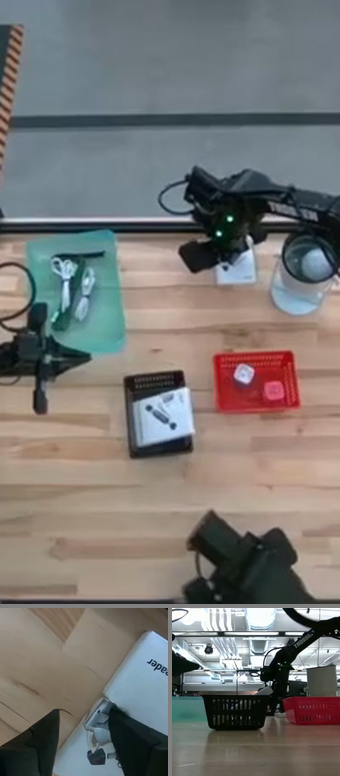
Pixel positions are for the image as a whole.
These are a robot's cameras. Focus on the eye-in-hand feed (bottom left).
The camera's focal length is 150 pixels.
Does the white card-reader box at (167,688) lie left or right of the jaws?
Easy: right.
